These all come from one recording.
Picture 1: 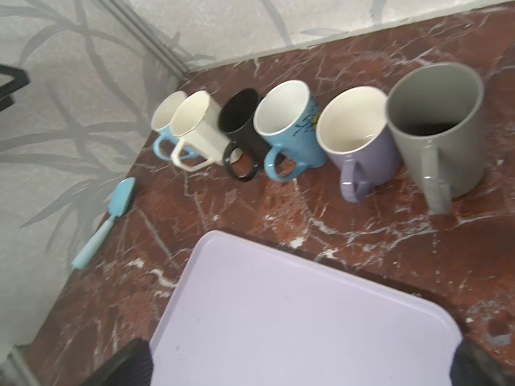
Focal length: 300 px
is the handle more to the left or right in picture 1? left
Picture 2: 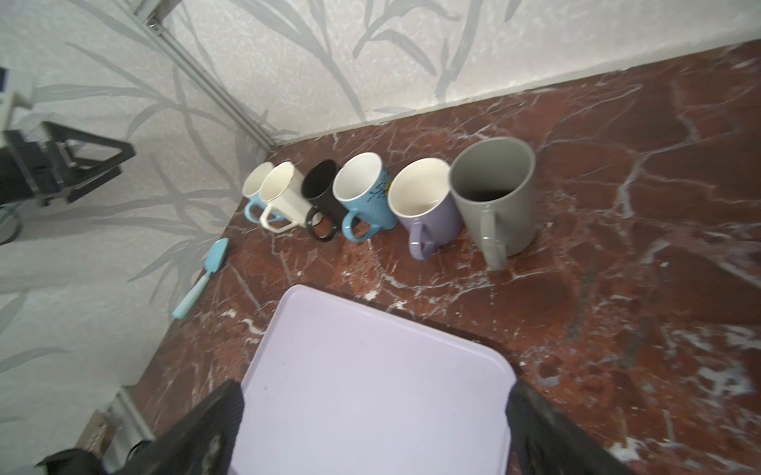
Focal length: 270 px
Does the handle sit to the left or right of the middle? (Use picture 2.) left
